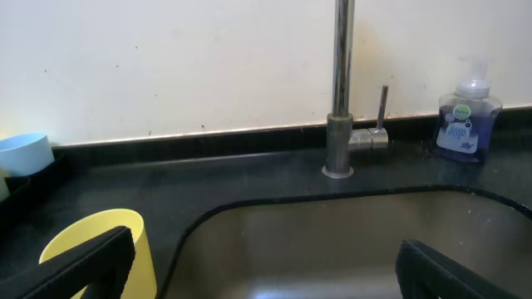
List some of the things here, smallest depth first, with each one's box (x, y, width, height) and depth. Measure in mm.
1. metal faucet: [322, 0, 66, 179], 385 mm
2. black tray: [0, 154, 71, 80], 397 mm
3. purple soap bottle: [433, 57, 69, 106], 397 mm
4. metal sink: [165, 192, 367, 107], 410 mm
5. light blue cup: [0, 133, 54, 43], 419 mm

